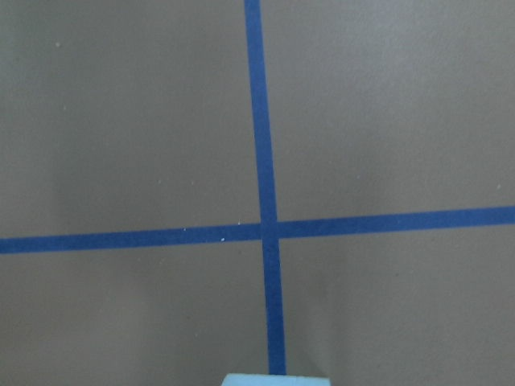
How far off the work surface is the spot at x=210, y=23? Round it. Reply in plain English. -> Measured up from the work surface, the spot at x=210, y=23 is at 0.00 m.
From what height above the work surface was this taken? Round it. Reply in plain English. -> The camera is 0.23 m above the work surface.
